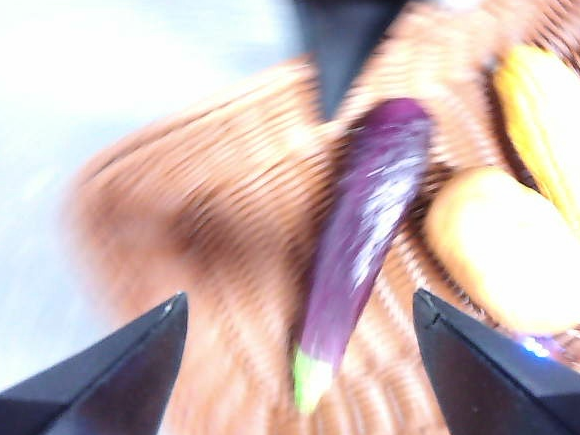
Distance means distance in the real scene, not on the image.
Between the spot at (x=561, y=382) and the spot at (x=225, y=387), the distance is 5.4 cm.
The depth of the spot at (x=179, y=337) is 10.6 cm.
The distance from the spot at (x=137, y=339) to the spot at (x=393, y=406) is 4.7 cm.
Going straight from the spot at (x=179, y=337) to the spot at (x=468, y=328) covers 6.3 cm.
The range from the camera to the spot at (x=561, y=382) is 6.7 cm.
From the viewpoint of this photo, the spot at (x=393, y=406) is 6.8 cm away.
